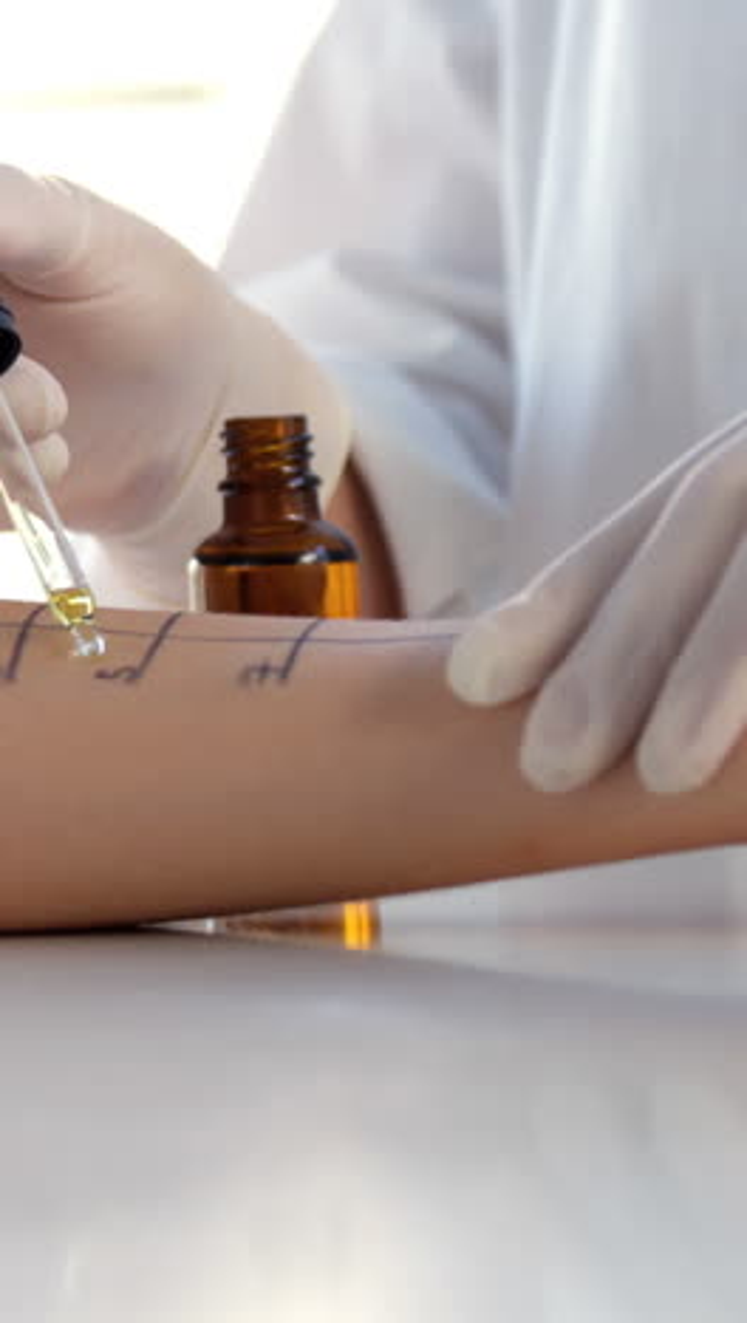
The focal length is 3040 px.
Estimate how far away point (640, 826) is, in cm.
40.7
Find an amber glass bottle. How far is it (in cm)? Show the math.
Location: (281, 580)
Endpoints: (258, 422), (321, 931)
Size in the image = sqrt((321 - 258)^2 + (931 - 422)^2) = 513 px
Physical size ≈ 7.9 cm
Depth = focal length * physical size / size in the image = 3040 * 7.9 / 513 = 46.8 cm
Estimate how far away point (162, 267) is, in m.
0.546
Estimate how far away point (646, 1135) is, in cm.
31.6
